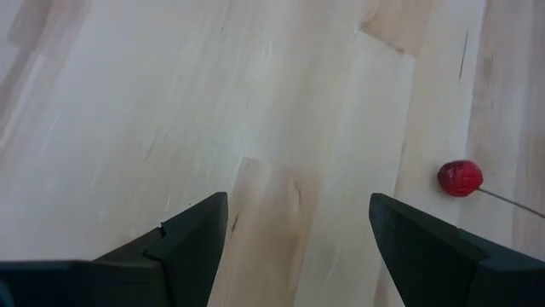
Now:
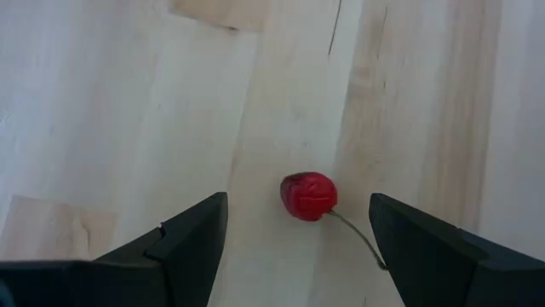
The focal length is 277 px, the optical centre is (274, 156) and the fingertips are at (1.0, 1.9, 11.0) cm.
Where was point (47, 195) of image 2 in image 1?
[269, 158]
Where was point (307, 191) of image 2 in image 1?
[468, 173]
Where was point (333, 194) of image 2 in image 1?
[481, 176]
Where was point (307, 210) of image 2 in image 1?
[466, 187]
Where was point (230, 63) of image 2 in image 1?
[399, 76]
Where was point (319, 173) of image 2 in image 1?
[470, 161]
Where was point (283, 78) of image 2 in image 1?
[432, 92]
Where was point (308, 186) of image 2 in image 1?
[468, 169]
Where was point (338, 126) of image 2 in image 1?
[466, 132]
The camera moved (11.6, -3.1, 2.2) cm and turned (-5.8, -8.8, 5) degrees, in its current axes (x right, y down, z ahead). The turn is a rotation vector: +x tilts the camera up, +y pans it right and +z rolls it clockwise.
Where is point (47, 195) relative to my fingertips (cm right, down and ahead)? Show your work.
Same point in image 1: (269, 158)
Lens distortion: small
With the camera's turn undone = (269, 158) rotated by (5.8, 8.8, -5) degrees = (311, 128)
Disparity in x = 311 - 47 = 264 px
Pixels from centre = 311 - 274 = 37 px
Depth = (focal length * move right - pixels from centre * move ahead) / disparity = (277 * 11.6 - 37 * 2.2) / 264 = (3213.2 - 81.4) / 264 = 3131.8 / 264 = 11.9 cm
Right of the camera ~ -9.9 cm
Down from the camera ~ 1.7 cm
From the fingertips = (right, down, depth) - fingertips = (-9.9, 1.7, 11.9) - (1.0, 1.9, 11.0) = (-10.9, -0.2, 0.9) cm
Is that point where the fingertips would close? no
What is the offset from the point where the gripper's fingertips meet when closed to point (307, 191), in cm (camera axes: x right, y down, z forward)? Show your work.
Same point in image 1: (468, 173)
Lens distortion: small
With the camera's turn undone = (468, 173) rotated by (5.8, 8.8, -5) degrees = (540, 124)
Disparity in x = 540 - 307 = 233 px
Pixels from centre = 540 - 274 = 266 px
Depth = (focal length * move right - pixels from centre * move ahead) / disparity = (277 * 11.6 - 266 * 2.2) / 233 = (3213.2 - 585.2) / 233 = 2628 / 233 = 11.3 cm
Right of the camera = (x - centre x) * depth / focal length = (307 - 274) * 11.3 / 277 = 1.3 cm
Down from the camera = (y - centre y) * depth / focal length = (191 - 156) * 11.3 / 277 = 1.4 cm
From the fingertips = (right, down, depth) - fingertips = (1.3, 1.4, 11.3) - (1.0, 1.9, 11.0) = (0.3, -0.5, 0.3) cm
Is that point where the fingertips would close? yes
